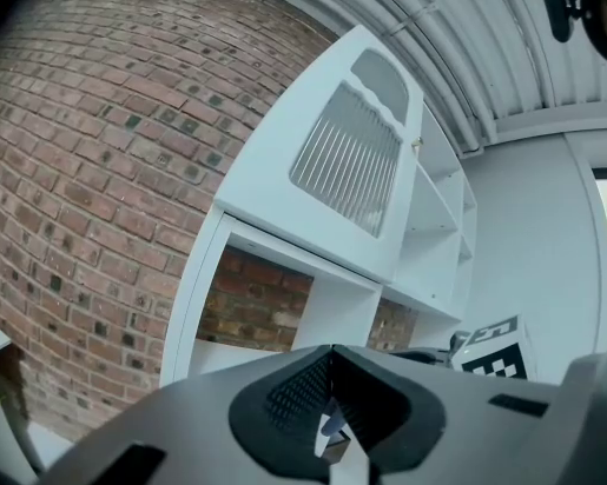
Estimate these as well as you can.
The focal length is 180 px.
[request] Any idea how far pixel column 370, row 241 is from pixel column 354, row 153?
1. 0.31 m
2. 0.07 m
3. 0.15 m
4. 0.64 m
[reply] 3
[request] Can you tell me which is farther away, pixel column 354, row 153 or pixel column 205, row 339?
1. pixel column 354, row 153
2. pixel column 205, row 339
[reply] 2
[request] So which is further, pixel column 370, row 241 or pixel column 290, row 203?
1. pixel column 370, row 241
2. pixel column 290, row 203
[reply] 1
